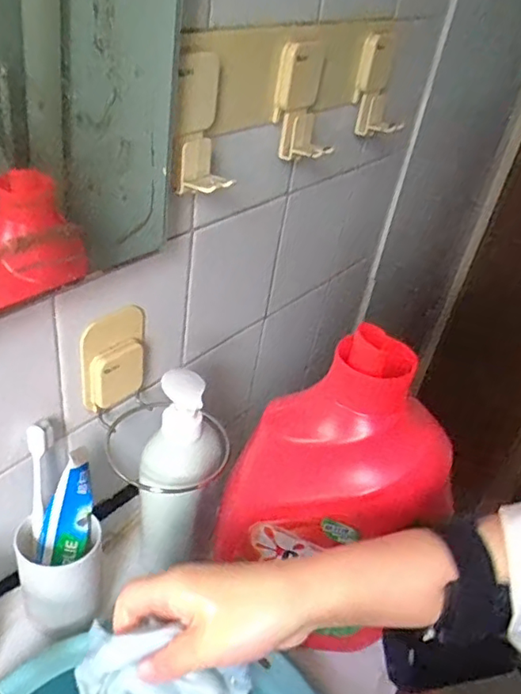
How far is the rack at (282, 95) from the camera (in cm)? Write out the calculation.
Edge pixels: (174, 126), (403, 126)
Physical size ≈ 20.6 cm
Apparent size = 403 - 174 = 229 px
Focal length ≈ 570 px
Distance = focal length * physical size / apparent size = 570 * 20.6 / 229 = 51.3 cm
